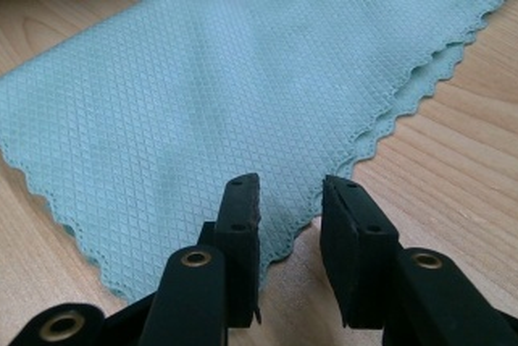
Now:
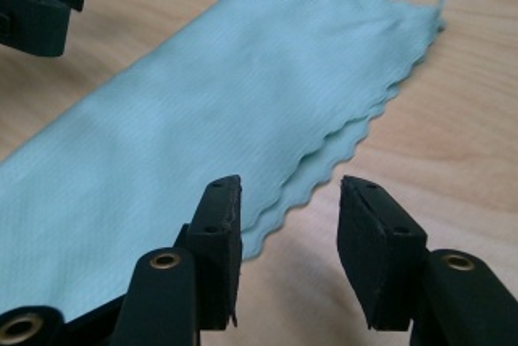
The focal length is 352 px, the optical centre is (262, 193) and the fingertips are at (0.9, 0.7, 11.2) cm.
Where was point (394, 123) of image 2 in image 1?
[467, 64]
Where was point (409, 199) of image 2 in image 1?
[481, 133]
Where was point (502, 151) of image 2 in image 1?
out of view
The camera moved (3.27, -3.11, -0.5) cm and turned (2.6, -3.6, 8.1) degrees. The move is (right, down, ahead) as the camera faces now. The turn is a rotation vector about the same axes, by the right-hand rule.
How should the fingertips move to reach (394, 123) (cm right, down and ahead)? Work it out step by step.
Same point in image 1: (467, 64)
Lens distortion: small
With the camera's turn undone = (467, 64) rotated by (-2.6, 3.6, -8.1) degrees = (474, 48)
Shift in x = 474 - 394 = 80 px
Pixels from centre = 474 - 262 = 212 px
Depth = (focal length × move right - pixels from centre × move ahead) / shift = (352 × 3.27 - 212 × (-0.5)) / 80 = (1151.04 - (-106)) / 80 = 1257.04 / 80 = 15.7 cm
Right of the camera = (x - centre x) × depth / focal length = (394 - 262) × 15.7 / 352 = 5.9 cm
Down from the camera = (y - centre y) × depth / focal length = (123 - 193) × 15.7 / 352 = -3.1 cm
From the fingertips = (right, down, depth) - fingertips = (5.9, -3.1, 15.7) - (0.9, 0.7, 11.2) = (5.0, -3.8, 4.5) cm
Is that point where the fingertips would close? no
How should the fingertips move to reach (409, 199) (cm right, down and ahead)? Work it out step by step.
Same point in image 1: (481, 133)
Lens distortion: small
With the camera's turn undone = (481, 133) rotated by (-2.6, 3.6, -8.1) degrees = (501, 114)
Shift in x = 501 - 409 = 92 px
Pixels from centre = 501 - 262 = 239 px
Depth = (focal length × move right - pixels from centre × move ahead) / shift = (352 × 3.27 - 239 × (-0.5)) / 92 = (1151.04 - (-119.5)) / 92 = 1270.54 / 92 = 13.8 cm
Right of the camera = (x - centre x) × depth / focal length = (409 - 262) × 13.8 / 352 = 5.8 cm
Down from the camera = (y - centre y) × depth / focal length = (199 - 193) × 13.8 / 352 = 0.2 cm
From the fingertips = (right, down, depth) - fingertips = (5.8, 0.2, 13.8) - (0.9, 0.7, 11.2) = (4.9, -0.5, 2.6) cm
Is that point where the fingertips would close? no
